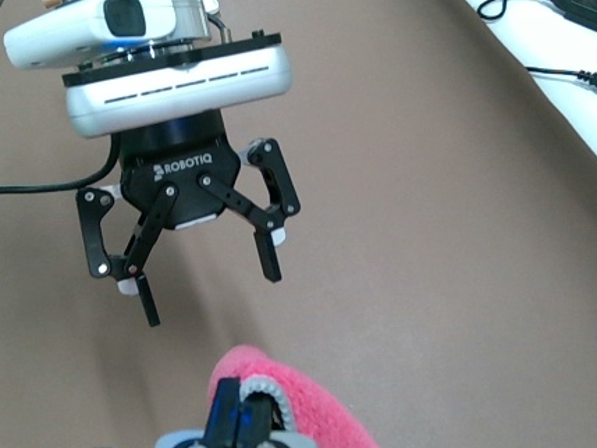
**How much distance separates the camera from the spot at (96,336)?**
60.0 centimeters

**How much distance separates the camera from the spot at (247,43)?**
32.3 centimeters

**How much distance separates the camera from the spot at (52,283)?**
63.4 centimeters

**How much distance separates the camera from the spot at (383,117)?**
74.6 centimeters

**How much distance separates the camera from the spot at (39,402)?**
56.5 centimeters

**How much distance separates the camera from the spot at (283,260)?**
64.1 centimeters

